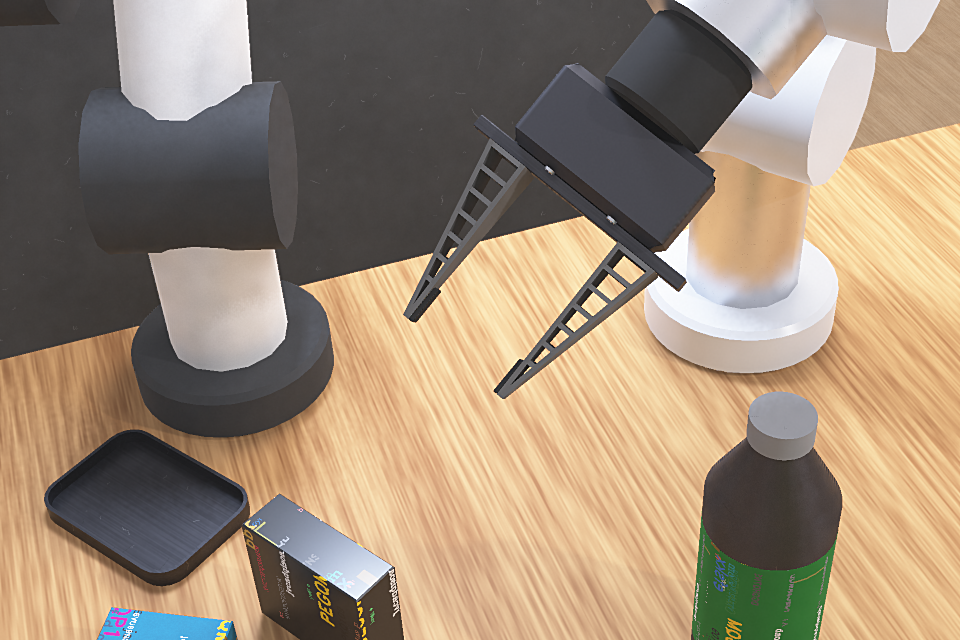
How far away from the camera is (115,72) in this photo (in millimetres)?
1207

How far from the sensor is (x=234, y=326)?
2.707 feet

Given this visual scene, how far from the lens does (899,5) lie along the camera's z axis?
55.1cm

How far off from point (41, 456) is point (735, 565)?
440 mm

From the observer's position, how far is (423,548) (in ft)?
2.54

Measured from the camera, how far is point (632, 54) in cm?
57.6

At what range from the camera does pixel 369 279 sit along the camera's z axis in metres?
0.96

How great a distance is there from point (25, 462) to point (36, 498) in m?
0.03

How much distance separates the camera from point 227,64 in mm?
757

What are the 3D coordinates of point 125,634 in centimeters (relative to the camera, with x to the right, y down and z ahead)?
(-18.1, 16.0, 70.6)

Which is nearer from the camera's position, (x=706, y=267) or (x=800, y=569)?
(x=800, y=569)

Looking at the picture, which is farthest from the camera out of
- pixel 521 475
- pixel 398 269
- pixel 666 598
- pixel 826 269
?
pixel 398 269

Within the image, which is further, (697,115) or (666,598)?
(666,598)

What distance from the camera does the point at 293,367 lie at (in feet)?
2.77

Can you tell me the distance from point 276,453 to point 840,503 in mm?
354

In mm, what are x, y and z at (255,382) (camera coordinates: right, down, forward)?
(-136, 38, 835)

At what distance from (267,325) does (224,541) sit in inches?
5.34
